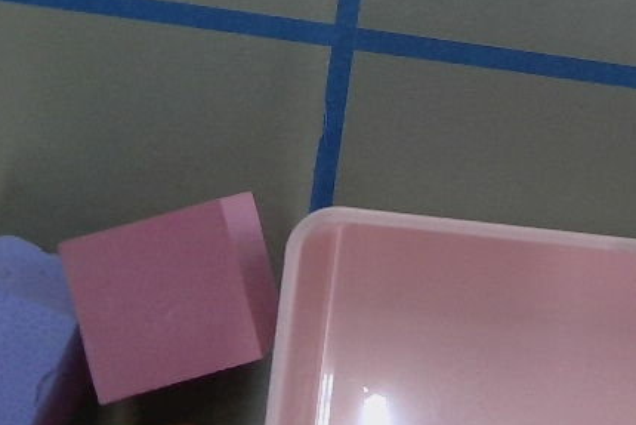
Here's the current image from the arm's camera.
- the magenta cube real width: 7.3 cm
